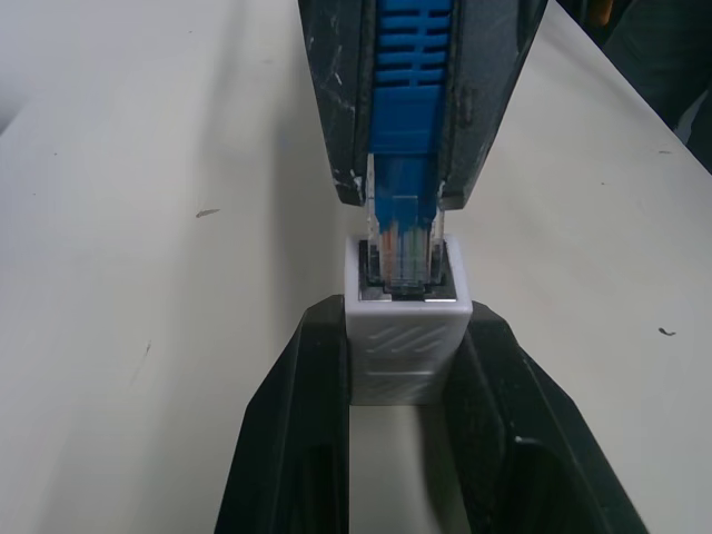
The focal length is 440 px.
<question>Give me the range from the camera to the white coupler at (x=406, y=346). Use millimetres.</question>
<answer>76 millimetres.</answer>
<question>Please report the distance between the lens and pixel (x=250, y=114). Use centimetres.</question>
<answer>Close to 16.1 centimetres.</answer>
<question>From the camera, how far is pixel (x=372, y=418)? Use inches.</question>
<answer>That's 3.5 inches.</answer>
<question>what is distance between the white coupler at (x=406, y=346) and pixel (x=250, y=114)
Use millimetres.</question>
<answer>I'd say 120 millimetres.</answer>
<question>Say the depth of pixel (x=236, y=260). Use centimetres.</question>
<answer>Close to 11.7 centimetres.</answer>
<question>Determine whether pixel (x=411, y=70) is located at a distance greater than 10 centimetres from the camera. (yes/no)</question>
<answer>No</answer>
